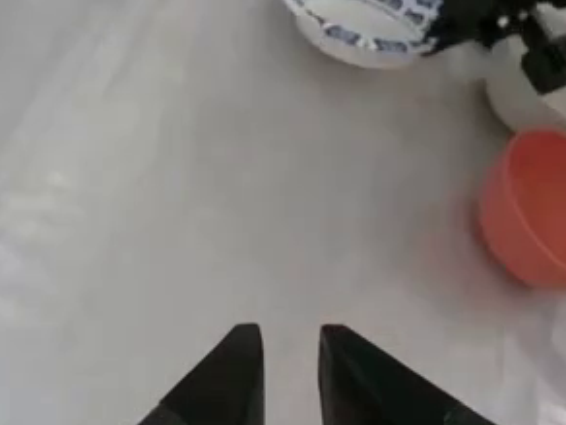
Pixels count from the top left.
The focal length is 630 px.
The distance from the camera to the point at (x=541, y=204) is 0.641 m.
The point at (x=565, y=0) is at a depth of 0.442 m.
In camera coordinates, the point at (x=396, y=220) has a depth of 0.573 m.
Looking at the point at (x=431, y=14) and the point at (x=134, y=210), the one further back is the point at (x=431, y=14).
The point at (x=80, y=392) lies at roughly 0.373 m from the camera.
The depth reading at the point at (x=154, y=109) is 0.502 m.
